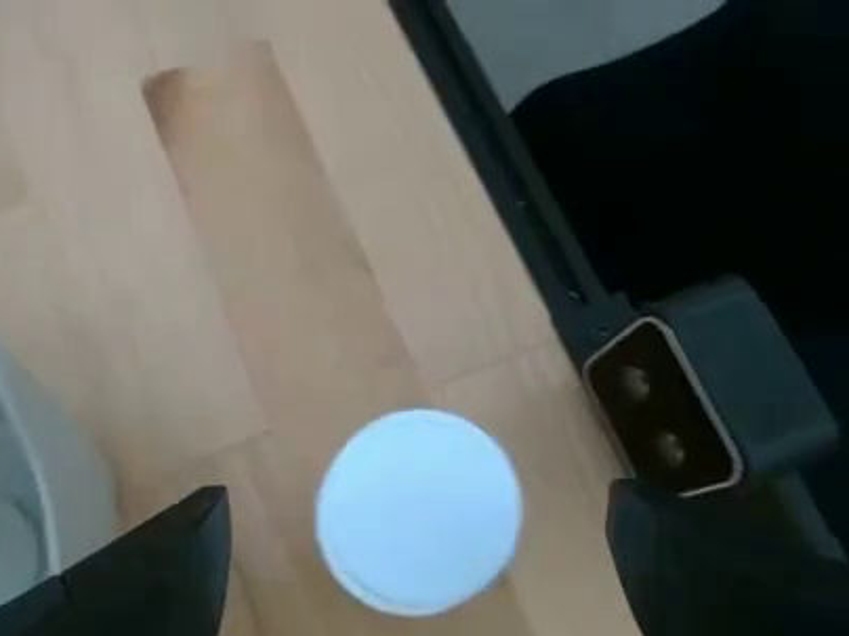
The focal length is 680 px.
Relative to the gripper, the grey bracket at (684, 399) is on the right.
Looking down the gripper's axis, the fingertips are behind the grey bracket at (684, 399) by 3.8 cm.
